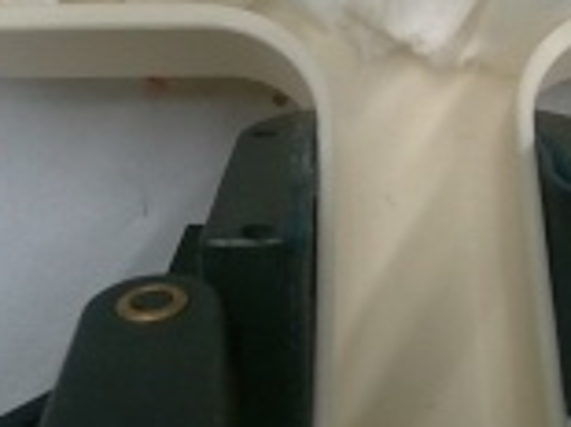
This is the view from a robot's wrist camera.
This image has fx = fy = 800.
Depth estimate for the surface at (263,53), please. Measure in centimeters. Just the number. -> 9.4
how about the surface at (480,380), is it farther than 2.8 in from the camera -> Yep
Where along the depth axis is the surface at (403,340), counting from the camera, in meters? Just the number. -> 0.096
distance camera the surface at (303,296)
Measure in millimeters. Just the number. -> 76
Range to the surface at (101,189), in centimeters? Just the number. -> 12.5
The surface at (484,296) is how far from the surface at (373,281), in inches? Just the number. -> 0.5
